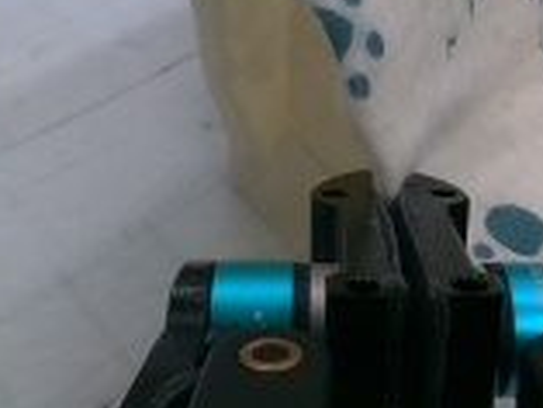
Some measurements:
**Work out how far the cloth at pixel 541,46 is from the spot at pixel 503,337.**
About 131 mm.

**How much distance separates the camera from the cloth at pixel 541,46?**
About 189 mm.

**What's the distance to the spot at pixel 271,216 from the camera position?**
About 155 mm.

